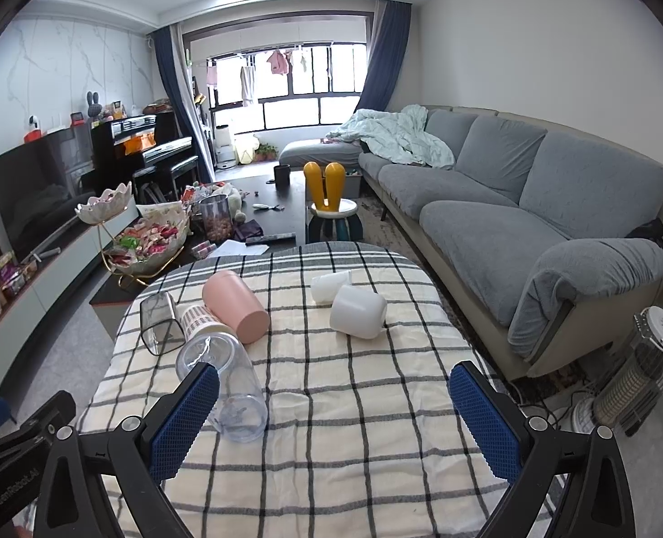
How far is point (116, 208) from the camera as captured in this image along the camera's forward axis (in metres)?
0.570

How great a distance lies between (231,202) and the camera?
99.4cm

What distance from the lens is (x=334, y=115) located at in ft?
13.946

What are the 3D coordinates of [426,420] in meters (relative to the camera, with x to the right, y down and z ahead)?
(0.106, 0.169, 0.267)

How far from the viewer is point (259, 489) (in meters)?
0.204

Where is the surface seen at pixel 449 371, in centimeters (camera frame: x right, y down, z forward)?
(15.2, 13.1, 32.0)

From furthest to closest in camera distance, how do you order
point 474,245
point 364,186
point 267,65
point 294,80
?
point 294,80
point 267,65
point 364,186
point 474,245

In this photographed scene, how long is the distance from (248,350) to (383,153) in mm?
1907

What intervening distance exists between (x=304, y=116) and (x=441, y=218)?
13.465 ft

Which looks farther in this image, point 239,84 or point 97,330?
point 239,84

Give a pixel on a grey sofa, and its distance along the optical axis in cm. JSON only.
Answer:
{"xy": [533, 209], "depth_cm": 105.8}

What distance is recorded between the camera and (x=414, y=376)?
0.320m

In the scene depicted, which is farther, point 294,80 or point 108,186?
point 294,80

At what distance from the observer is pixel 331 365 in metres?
0.345

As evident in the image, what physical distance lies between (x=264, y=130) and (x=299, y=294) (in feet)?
15.080

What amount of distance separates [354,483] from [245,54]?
469.4 centimetres

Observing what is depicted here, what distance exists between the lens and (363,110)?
8.638 ft

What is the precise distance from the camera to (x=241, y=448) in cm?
24.4

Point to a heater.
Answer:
(642, 372)
